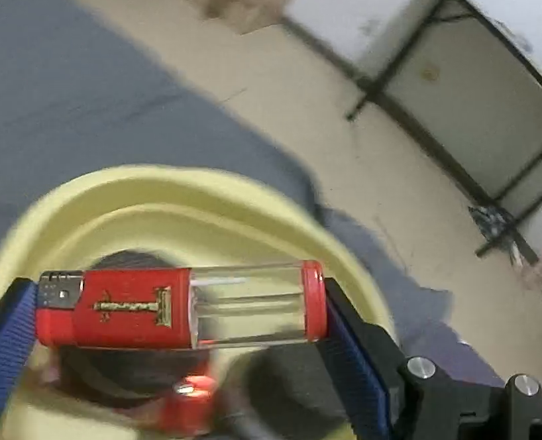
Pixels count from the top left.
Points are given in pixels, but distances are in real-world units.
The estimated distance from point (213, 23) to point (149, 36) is forty-two centimetres.
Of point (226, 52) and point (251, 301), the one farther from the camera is point (226, 52).
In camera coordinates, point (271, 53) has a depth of one hundred seventy-one centimetres.
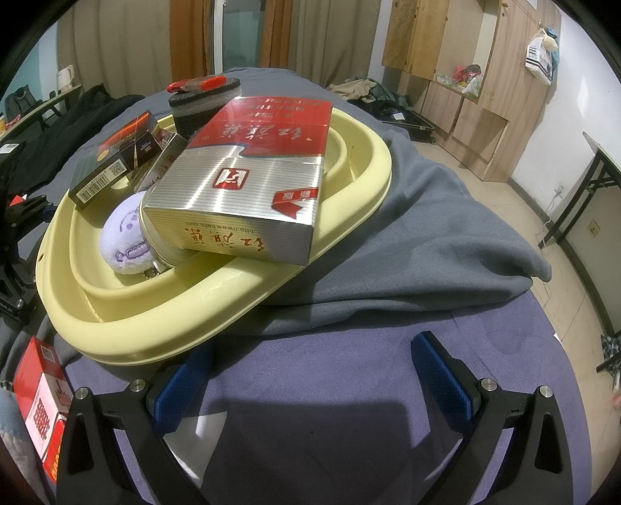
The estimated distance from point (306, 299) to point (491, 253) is thirteen centimetres.
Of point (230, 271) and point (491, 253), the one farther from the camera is point (491, 253).
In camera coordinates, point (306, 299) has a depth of eleven centimetres.
